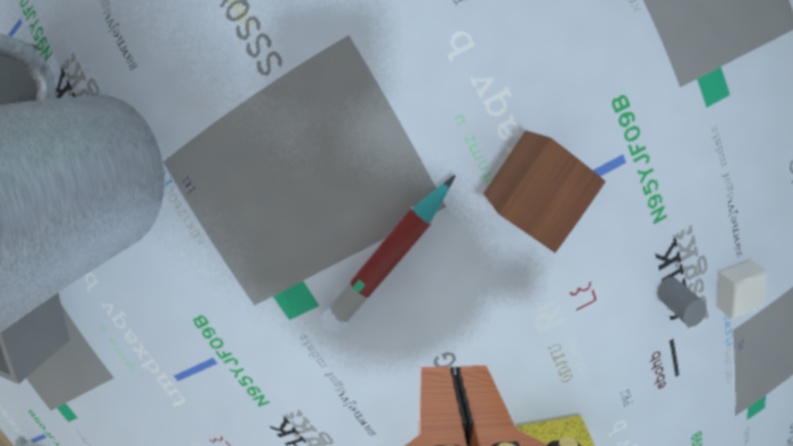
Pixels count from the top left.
how far up or down should you move the gripper, in its own frame, to line up on the block seen at 543,189? Use metres. A rough figure will do. Use a full sentence. Answer: In the wrist camera image, the vertical offset of the block seen at 543,189 from the gripper's pointing line is 0.05 m up.
How far must the arm move sideways so the gripper is aligned with the marker? Use metres. A rough figure will do. Use a full sentence. Answer: To be in line with the marker, the fingertips should slide 0.02 m to the left.
In image terms, is the block seen at 543,189 left of the end effector? Answer: No.
How much approach distance remains between the fingertips and the block seen at 741,289? Use metres. A rough figure will do. Use a full sentence. Answer: The approach-axis offset between the TCP and the block seen at 741,289 is 0.05 m.
How far is the bolt displaced vertically from the end effector's aim, in the end effector frame? Use metres. A rough figure will do. Use a full sentence. Answer: Looking through the wrist camera, the vertical separation between the gripper's forward line and the bolt is 0.19 m down.
Quick one: depth of the bolt? Use metres. A rough figure will do. Use a full sentence. Answer: The camera is separated from the bolt by 0.29 m.
Compute the distance along the gripper's forward axis from the finger tips to the cap. Use metres. A rough figure will do. Use a full sentence. Answer: The along-axis distance from the fingertips to the cap works out to 0.05 m.
How far do you have to raise or lower the gripper, in its own frame, to point straight at the mug? Use metres. A rough figure will do. Use a full sentence. Answer: In the wrist camera image, the vertical offset of the mug from the gripper's pointing line is 0.06 m up.
